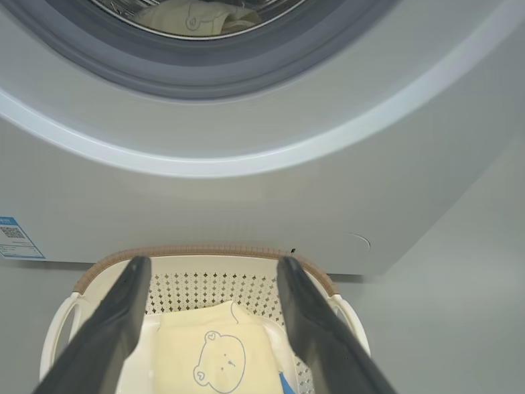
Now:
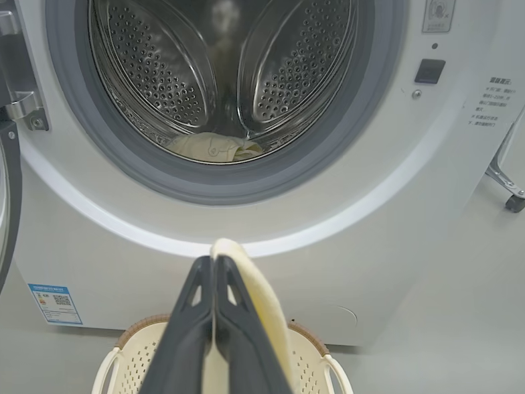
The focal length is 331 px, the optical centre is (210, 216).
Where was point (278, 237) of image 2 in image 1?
[280, 147]
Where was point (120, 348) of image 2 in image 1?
[81, 293]
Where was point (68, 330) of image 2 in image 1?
[30, 264]
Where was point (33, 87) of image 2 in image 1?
out of view
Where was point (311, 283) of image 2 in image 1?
[320, 207]
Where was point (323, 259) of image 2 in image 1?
[339, 176]
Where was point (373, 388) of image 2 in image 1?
[380, 319]
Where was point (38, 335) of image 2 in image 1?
out of view
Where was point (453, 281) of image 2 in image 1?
[475, 198]
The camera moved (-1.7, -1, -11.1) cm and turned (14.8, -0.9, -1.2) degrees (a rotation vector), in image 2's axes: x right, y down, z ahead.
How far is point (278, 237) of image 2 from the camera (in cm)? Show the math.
In image 1: (280, 147)
Lens distortion: small
Without the rotation = (280, 147) rotated by (-14.8, 0.9, 1.2) degrees = (285, 235)
Shift in x = 285 - 278 = 7 px, too small to triangulate
Depth by eye ≈ 43.0 cm
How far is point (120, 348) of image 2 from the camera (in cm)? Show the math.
In image 1: (81, 293)
Lens distortion: small
Without the rotation = (81, 293) rotated by (-14.8, 0.9, 1.2) degrees = (72, 387)
Shift in x = 72 - 120 = -48 px
Pixels from centre = 72 - 210 = -138 px
Depth = (focal length · move right - pixels from centre · move ahead) / shift = (331 · (-1.7) - (-138) · (-11.1)) / (-48) = (-562.7 - 1531.8) / (-48) = -2094.5 / (-48) = 43.6 cm
